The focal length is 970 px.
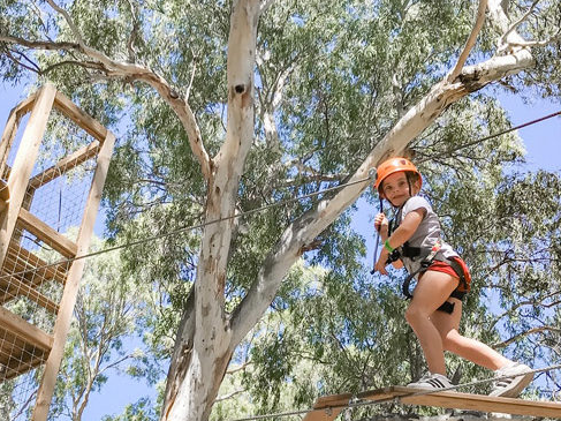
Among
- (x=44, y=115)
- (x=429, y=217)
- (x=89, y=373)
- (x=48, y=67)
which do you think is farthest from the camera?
(x=89, y=373)

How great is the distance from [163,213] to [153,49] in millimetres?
2284

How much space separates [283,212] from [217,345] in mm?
3106

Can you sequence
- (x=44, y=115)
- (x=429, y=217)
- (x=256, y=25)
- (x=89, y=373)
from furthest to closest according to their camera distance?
1. (x=89, y=373)
2. (x=256, y=25)
3. (x=44, y=115)
4. (x=429, y=217)

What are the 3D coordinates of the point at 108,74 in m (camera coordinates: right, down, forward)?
(-1.95, -1.54, 11.02)

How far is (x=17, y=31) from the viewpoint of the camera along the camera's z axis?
43.0ft

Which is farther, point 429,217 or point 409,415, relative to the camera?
point 409,415

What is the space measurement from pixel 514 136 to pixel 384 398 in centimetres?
940

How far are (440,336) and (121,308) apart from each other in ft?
42.4

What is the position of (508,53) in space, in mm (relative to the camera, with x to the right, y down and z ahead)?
(2308, -1586, 10020)

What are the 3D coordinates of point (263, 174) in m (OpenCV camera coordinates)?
(-0.22, -0.44, 12.03)

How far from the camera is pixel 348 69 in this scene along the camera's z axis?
13.0 m

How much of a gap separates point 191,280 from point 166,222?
94 cm

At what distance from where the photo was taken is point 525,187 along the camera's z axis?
12.0 m

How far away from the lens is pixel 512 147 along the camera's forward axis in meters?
12.8

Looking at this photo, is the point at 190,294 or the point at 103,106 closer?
the point at 190,294

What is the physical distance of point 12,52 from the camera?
12453 millimetres

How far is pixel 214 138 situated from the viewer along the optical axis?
13187mm

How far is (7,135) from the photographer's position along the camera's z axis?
820 centimetres

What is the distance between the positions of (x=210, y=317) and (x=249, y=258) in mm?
2946

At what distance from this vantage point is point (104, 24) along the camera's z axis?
506 inches

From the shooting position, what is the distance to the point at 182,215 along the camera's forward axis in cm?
1338

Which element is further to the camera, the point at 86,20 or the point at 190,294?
the point at 86,20
